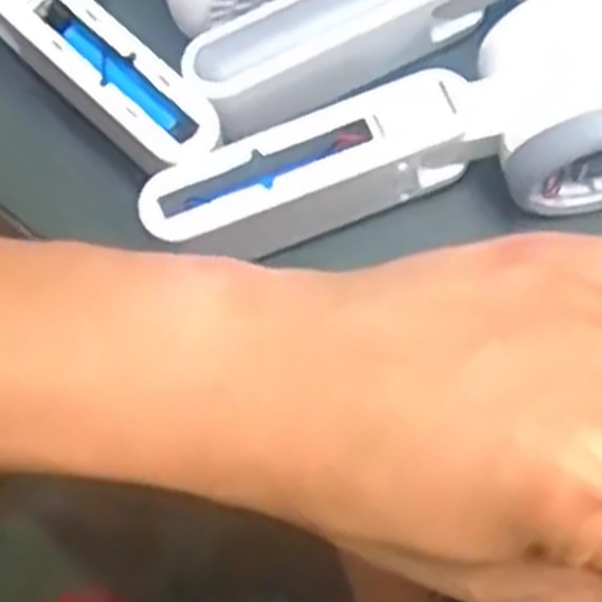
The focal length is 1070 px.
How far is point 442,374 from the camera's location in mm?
241

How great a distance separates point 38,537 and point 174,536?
0.444 ft

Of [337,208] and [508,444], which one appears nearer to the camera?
[508,444]

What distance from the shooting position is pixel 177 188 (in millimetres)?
319

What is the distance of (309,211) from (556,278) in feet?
0.319

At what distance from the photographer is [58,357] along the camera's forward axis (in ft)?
0.803

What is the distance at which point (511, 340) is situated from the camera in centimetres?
24.1

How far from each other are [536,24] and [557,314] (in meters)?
0.119

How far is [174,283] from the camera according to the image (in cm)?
25.9

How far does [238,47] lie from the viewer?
1.093 ft

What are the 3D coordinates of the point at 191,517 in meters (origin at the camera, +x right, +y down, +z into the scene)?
(-0.111, 0.221, 1.102)

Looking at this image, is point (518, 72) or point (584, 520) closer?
point (584, 520)

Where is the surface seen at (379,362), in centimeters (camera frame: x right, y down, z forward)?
(1.8, 1.4, 24.6)

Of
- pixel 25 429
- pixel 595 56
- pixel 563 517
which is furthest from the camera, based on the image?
pixel 595 56

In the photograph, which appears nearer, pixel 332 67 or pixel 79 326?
pixel 79 326

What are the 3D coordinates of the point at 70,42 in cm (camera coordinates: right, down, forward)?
(-7.2, -8.1, 33.4)

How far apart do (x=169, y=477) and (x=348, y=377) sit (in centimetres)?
4.7

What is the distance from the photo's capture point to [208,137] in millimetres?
322

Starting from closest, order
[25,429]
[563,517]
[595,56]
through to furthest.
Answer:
[563,517], [25,429], [595,56]

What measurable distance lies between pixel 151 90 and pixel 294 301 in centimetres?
10.6

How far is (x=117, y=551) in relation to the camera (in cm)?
107.2

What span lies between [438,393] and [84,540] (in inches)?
35.02

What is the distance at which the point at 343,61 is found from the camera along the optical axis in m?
0.337
